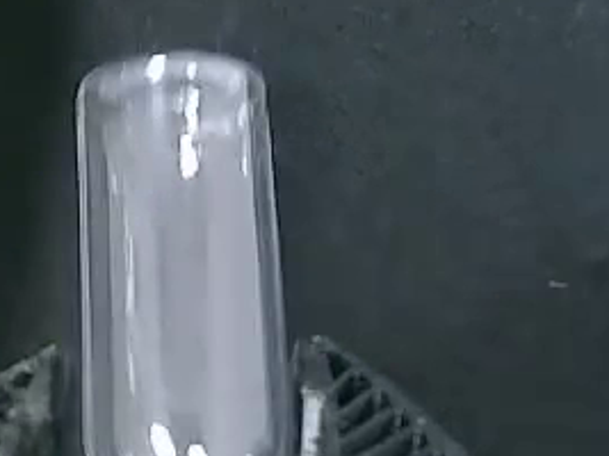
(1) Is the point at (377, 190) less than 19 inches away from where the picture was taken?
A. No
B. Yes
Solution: B. Yes
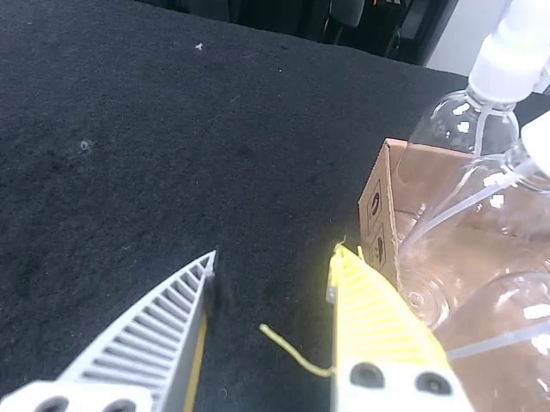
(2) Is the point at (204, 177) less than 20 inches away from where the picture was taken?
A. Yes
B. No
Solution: A. Yes
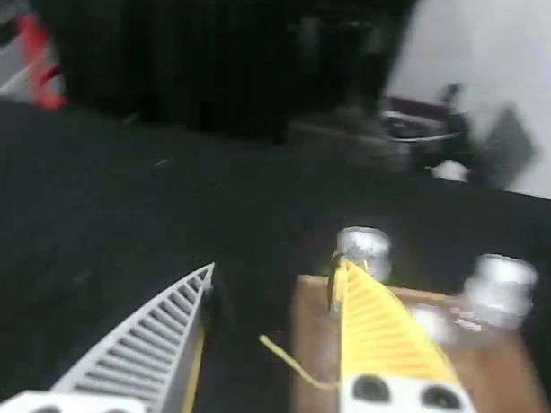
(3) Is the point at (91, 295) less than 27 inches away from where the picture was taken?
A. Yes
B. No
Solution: A. Yes
